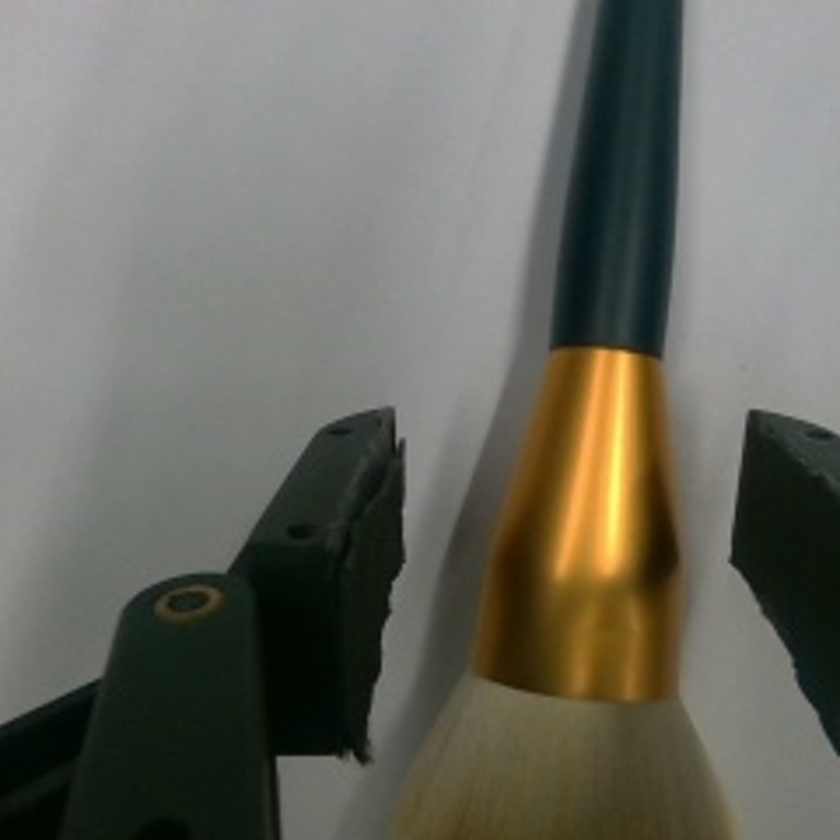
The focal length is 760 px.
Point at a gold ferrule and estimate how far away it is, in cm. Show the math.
Position in the image: (582, 586)
Endpoints: (503, 518), (678, 529)
Apparent size = sqrt((678 - 503)^2 + (529 - 518)^2) = 175 px
Actual size: about 2.4 cm
Depth = focal length * actual size / apparent size = 760 * 2.4 / 175 = 10.4 cm
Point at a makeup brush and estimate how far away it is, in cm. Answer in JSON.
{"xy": [561, 754], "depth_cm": 7.9}
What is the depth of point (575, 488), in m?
0.103
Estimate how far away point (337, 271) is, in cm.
12.5
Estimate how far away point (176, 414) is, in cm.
12.5
